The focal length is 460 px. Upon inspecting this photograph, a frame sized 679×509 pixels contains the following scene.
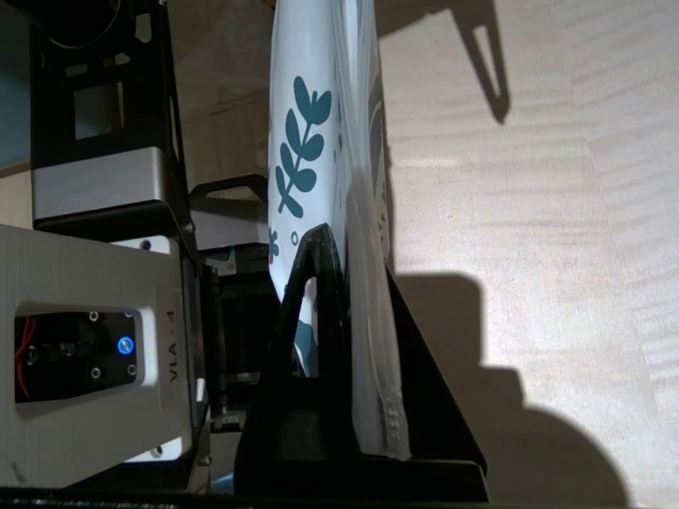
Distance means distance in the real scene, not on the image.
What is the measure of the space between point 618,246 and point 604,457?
10.2cm

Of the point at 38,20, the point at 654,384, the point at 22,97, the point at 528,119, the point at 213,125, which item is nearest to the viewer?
the point at 654,384

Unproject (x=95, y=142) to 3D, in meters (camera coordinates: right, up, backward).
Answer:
(-0.246, 0.113, -0.435)

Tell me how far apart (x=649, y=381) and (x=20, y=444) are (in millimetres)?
310

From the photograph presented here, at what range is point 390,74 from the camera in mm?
273

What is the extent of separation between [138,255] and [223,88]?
1.008 meters

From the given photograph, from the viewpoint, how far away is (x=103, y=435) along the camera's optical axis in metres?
0.280

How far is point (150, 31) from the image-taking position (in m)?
0.462

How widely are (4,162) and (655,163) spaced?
1.561 m

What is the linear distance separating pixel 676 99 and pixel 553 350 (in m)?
0.140

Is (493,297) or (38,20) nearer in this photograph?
(493,297)

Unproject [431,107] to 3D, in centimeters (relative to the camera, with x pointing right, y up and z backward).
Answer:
(5.2, 8.4, -26.5)

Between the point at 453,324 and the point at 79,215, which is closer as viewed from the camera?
the point at 453,324

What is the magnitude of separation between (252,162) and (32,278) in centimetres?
97.4

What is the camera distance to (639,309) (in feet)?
0.761

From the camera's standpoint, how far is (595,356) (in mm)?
233

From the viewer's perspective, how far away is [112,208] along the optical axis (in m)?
0.418

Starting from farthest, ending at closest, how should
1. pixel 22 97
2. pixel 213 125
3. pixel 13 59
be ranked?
pixel 213 125, pixel 22 97, pixel 13 59

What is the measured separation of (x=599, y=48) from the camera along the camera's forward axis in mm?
251

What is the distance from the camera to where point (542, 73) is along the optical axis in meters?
0.255

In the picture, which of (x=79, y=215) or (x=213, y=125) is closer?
(x=79, y=215)

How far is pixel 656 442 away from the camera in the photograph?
0.224 meters

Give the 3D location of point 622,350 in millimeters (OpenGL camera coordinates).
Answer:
(136, -47, -231)
